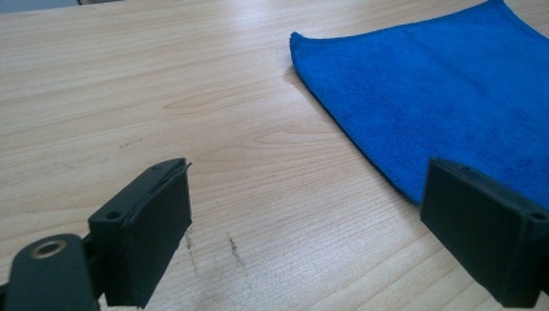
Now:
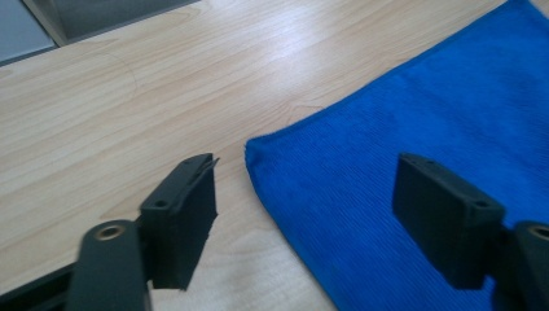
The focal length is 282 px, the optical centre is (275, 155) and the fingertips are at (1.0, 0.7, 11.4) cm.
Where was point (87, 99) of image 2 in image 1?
[155, 34]
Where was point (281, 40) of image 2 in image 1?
[314, 20]
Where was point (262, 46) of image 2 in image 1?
[298, 21]
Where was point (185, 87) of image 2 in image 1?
[235, 38]
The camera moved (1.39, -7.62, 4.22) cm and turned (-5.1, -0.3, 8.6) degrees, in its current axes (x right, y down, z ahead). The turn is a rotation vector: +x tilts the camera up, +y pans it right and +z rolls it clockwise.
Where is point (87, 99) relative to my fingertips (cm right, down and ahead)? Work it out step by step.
Match in image 1: (155, 34)
Lens distortion: small
Corrected for the turn = (155, 34) rotated by (5.1, 0.3, -8.6) degrees = (133, 24)
Parallax in y = 24 - 99 = -75 px
Pixels from centre = 24 - 155 = -131 px
Depth = (focal length * move down - pixels from centre * move ahead) / parallax = (282 * (-7.62) - (-131) * 4.22) / (-75) = (-2148.84 - (-552.82)) / (-75) = -1596.02 / (-75) = 21.3 cm
Right of the camera = (x - centre x) * depth / focal length = (87 - 275) * 21.3 / 282 = -14.2 cm
Down from the camera = (y - centre y) * depth / focal length = (99 - 155) * 21.3 / 282 = -4.2 cm
From the fingertips = (right, down, depth) - fingertips = (-14.2, -4.2, 21.3) - (1.0, 0.7, 11.4) = (-15.2, -4.9, 9.9) cm
Between the fingers? no
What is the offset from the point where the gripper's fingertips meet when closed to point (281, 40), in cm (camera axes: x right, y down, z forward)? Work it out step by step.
Match in image 1: (314, 20)
Lens distortion: small
Corrected for the turn = (314, 20) rotated by (5.1, 0.3, -8.6) degrees = (294, -17)
Parallax in y = -17 - 40 = -57 px
Pixels from centre = -17 - 155 = -172 px
Depth = (focal length * move down - pixels from centre * move ahead) / parallax = (282 * (-7.62) - (-172) * 4.22) / (-57) = (-2148.84 - (-725.84)) / (-57) = -1423 / (-57) = 25.0 cm
Right of the camera = (x - centre x) * depth / focal length = (281 - 275) * 25.0 / 282 = 0.5 cm
Down from the camera = (y - centre y) * depth / focal length = (40 - 155) * 25.0 / 282 = -10.2 cm
From the fingertips = (right, down, depth) - fingertips = (0.5, -10.2, 25.0) - (1.0, 0.7, 11.4) = (-0.5, -10.9, 13.6) cm
Between the fingers? no
